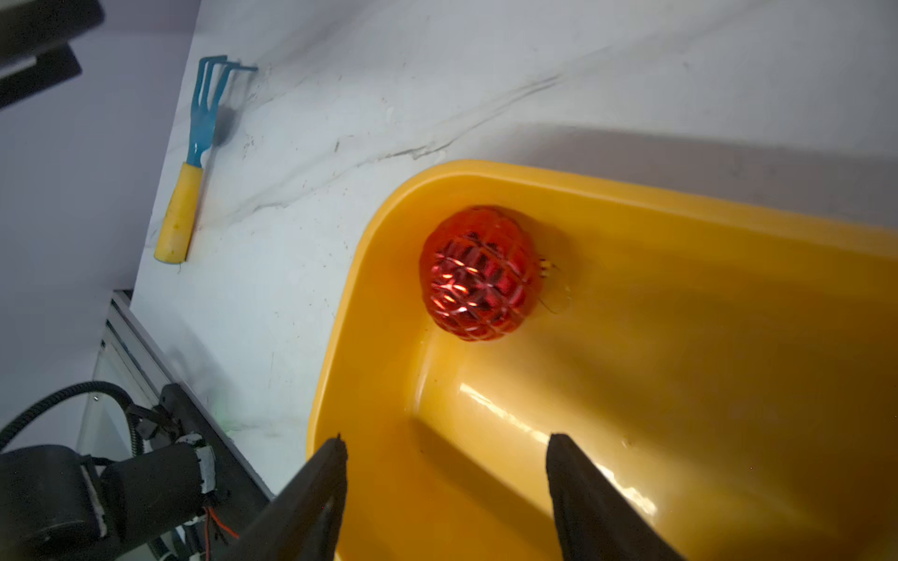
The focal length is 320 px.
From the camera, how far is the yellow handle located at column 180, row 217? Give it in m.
Its depth is about 0.325 metres.
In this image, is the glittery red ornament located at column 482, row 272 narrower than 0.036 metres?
no
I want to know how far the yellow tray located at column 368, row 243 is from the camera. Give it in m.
I'd estimate 0.135 metres.
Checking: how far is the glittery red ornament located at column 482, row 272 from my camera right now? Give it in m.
The depth is 0.133 metres.
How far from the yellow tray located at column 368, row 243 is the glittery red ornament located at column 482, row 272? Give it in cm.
Somewhere around 5.0 centimetres.
